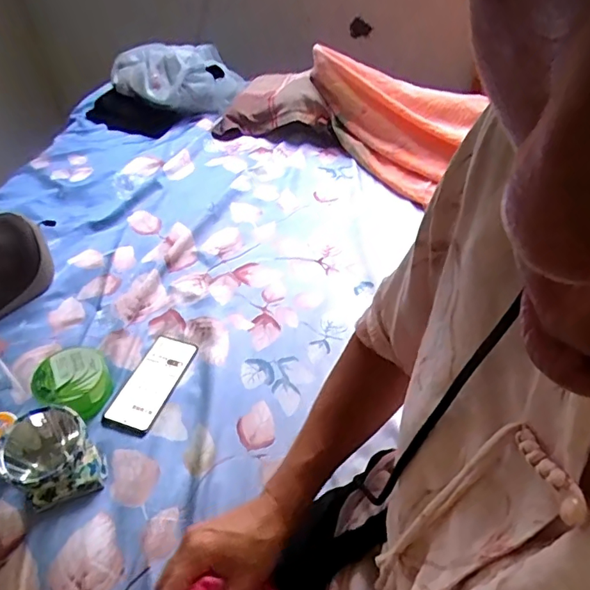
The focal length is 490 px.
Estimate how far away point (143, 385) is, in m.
0.73
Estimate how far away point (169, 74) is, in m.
1.31
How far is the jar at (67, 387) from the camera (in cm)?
70.0
